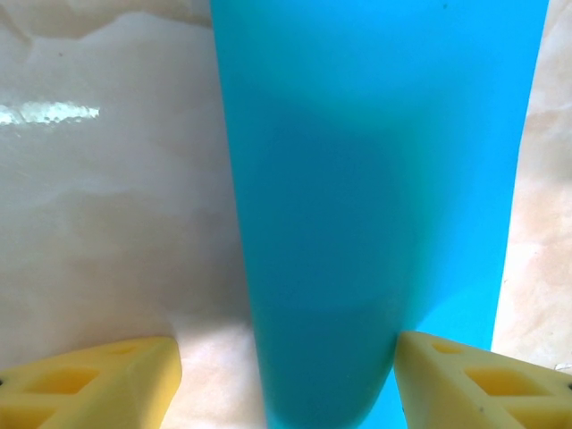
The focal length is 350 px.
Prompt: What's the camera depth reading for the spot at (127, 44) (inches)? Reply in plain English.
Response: About 2.6 in.

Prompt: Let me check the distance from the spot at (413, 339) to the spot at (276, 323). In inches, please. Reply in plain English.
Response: They're about 1.3 in apart.

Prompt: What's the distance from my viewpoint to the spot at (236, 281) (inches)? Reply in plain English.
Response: Approximately 3.5 in.

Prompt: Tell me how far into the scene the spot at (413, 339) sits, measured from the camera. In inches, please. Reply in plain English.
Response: I'd estimate 3.3 in.

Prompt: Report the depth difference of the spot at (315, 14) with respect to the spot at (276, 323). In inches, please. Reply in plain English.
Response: My estimate is -1.0 in.

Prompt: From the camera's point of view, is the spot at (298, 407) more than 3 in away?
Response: Yes.

